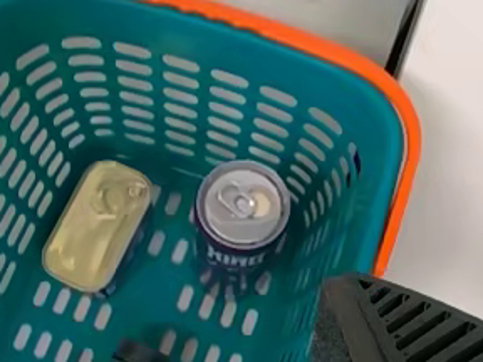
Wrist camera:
Q1. Would turning the camera left reduce the error in centring the basket at pixel (56, 72)?
A1. yes

Q2. Were the basket at pixel (56, 72) exchanged with an item placed at the very middle of the picture, in which direction, right or left, would the item be carried?
A2. left

Q3. Would a person facing the camera see the black cap at pixel (133, 354) to the right of the drink can at pixel (242, 200)?
A3. yes

Q4. To put the gold tin at pixel (86, 250) at the image centre by sliding the object itself, should it move left or right?
A4. right

